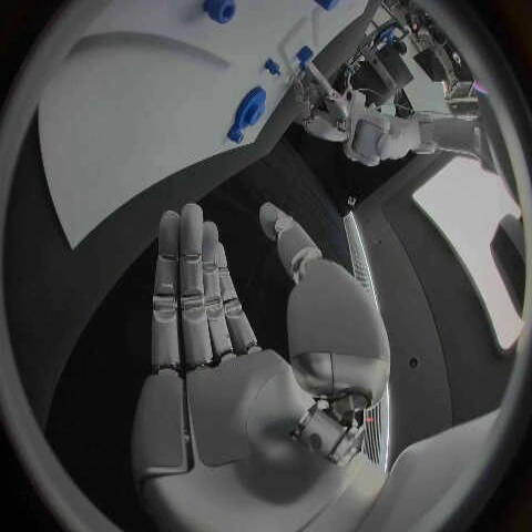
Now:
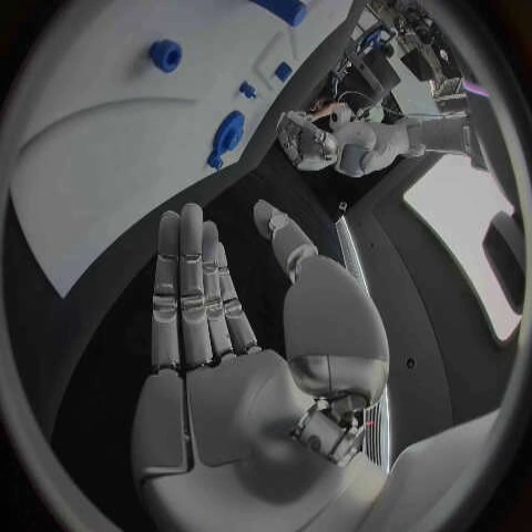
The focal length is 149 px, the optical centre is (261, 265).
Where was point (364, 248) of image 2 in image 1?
[371, 245]
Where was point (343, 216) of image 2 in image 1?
[351, 211]
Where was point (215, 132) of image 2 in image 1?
[239, 104]
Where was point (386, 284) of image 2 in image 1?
[392, 282]
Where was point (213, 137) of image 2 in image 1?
[236, 109]
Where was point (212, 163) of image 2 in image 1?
[232, 136]
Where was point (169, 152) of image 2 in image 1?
[196, 112]
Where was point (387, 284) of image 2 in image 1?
[393, 282]
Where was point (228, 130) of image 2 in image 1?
[251, 104]
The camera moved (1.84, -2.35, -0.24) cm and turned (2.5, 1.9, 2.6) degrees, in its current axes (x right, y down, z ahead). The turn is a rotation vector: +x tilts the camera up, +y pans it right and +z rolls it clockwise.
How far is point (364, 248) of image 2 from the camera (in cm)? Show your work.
Match in image 1: (371, 245)
Lens distortion: too large to triangulate
Depth by eye ≈ 154.8 cm
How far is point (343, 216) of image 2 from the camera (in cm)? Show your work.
Match in image 1: (351, 211)
Lens distortion: too large to triangulate
Depth by eye ≈ 210.7 cm
